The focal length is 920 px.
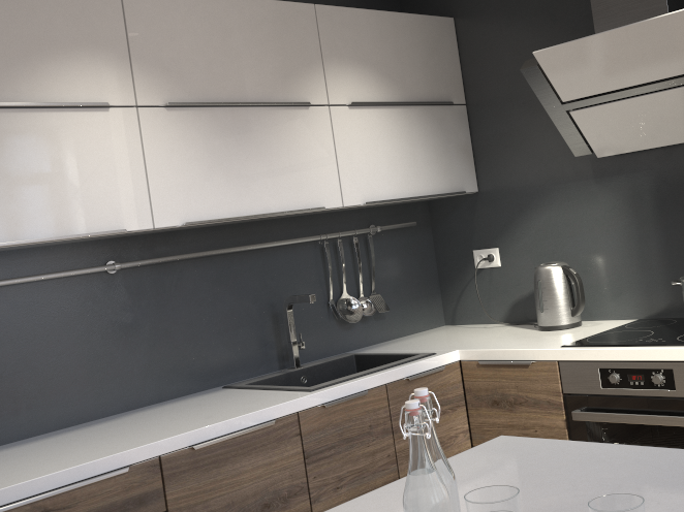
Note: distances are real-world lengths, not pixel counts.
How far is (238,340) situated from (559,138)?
1.54 metres

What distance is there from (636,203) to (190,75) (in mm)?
1756

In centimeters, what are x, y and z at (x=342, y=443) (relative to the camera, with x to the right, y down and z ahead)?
(0, 62, 308)

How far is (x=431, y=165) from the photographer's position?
389 cm

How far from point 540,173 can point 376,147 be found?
723 mm

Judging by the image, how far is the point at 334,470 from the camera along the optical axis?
3045mm

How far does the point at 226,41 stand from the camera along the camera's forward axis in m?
3.23

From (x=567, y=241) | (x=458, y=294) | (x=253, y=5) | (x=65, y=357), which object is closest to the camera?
(x=65, y=357)

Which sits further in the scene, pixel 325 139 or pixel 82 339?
pixel 325 139

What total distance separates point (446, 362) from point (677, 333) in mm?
852

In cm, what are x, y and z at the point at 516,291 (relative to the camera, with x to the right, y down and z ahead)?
(77, 16, 400)

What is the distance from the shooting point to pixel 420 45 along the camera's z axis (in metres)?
3.90

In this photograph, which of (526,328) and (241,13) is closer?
(241,13)

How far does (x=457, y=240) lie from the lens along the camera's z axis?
422cm

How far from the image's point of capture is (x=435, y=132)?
3.92 m

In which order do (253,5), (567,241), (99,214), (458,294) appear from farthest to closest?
(458,294) > (567,241) > (253,5) > (99,214)

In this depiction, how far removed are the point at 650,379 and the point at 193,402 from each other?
60.5 inches

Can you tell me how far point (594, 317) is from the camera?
146 inches

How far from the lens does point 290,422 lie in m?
2.94

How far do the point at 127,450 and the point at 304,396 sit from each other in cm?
63

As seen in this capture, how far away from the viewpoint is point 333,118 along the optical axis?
3.54m

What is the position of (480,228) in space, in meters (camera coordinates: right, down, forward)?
(0.63, -0.12, 4.11)

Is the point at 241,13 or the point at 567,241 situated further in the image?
the point at 567,241
